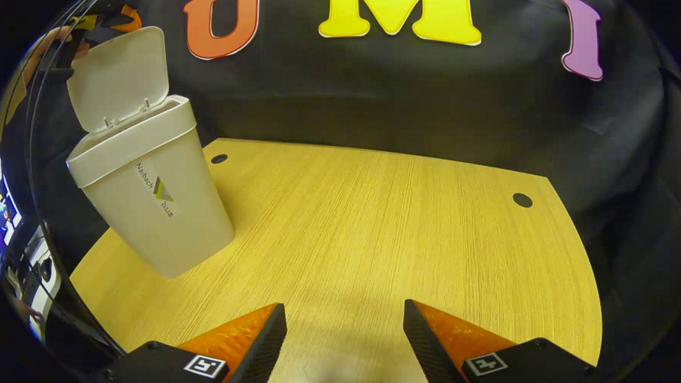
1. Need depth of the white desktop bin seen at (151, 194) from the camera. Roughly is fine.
Depth: 10 inches.
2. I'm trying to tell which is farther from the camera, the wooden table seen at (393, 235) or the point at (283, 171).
The point at (283, 171), I'd say.
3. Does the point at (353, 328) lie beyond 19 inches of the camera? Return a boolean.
False
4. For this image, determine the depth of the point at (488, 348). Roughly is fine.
3 inches, roughly.
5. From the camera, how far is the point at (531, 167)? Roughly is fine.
Its depth is about 20 inches.
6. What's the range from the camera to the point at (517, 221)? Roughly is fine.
The depth is 15 inches.
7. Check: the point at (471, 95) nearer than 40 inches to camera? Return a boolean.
True
